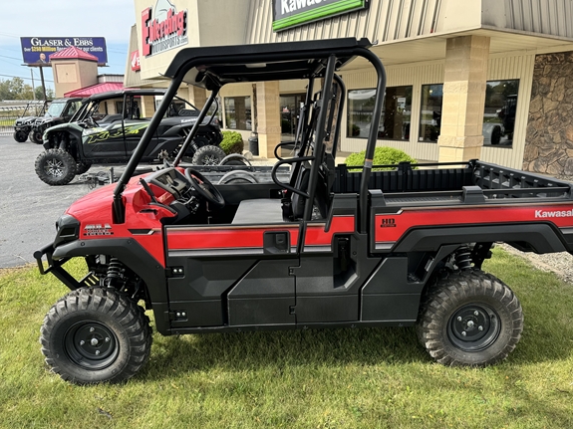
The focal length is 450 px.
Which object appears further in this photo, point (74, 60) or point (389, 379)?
point (74, 60)

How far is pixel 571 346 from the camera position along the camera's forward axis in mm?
3367

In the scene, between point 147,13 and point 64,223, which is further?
point 147,13

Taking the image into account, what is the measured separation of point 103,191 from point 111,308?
843 millimetres

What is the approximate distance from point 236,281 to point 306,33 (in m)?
9.49

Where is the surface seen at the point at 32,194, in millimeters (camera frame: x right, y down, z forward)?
(-5280, -412, 9437)

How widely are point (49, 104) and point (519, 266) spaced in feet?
80.6

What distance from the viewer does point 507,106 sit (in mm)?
10801

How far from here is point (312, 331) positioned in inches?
145

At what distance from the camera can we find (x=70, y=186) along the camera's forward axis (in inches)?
407

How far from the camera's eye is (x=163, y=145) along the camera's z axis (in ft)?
34.8

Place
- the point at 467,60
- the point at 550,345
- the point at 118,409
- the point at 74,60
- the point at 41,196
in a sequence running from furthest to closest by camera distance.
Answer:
the point at 74,60, the point at 41,196, the point at 467,60, the point at 550,345, the point at 118,409

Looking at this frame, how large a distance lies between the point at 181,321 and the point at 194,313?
108mm

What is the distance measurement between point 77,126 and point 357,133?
30.4ft

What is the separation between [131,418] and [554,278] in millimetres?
4289

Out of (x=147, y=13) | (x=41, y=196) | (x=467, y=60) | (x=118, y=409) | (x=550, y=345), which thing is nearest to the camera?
(x=118, y=409)

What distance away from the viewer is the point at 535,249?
2961mm

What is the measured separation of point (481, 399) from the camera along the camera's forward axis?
9.19ft

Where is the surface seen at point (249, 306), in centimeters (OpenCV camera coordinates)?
(-24, 61, 295)

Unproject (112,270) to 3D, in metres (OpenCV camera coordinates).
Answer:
(-1.25, 0.40, 3.24)

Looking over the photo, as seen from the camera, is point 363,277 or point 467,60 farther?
point 467,60

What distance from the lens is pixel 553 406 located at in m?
2.73

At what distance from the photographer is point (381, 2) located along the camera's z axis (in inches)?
347
